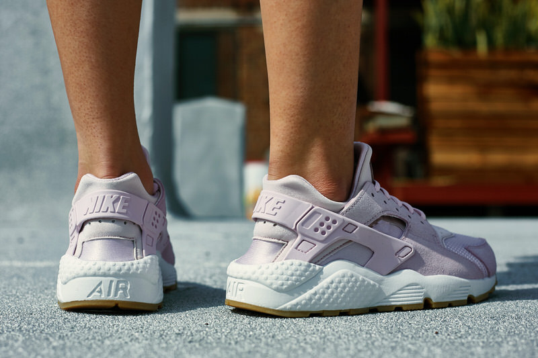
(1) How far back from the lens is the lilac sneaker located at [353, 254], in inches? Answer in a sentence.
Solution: From the lens, the lilac sneaker located at [353, 254] is about 32.2 in away.
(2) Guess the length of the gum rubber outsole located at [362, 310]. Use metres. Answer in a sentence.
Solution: The real-world length of the gum rubber outsole located at [362, 310] comes to approximately 0.264 m.
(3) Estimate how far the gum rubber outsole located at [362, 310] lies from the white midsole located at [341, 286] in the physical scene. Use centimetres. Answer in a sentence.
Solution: From the white midsole located at [341, 286] to the gum rubber outsole located at [362, 310] it is 3.6 cm.
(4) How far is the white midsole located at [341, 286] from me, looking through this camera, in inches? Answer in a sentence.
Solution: Looking through the camera, the white midsole located at [341, 286] is about 31.5 in away.
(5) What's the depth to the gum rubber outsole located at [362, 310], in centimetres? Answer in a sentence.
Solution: The z-distance from the camera to the gum rubber outsole located at [362, 310] is 81.3 cm.
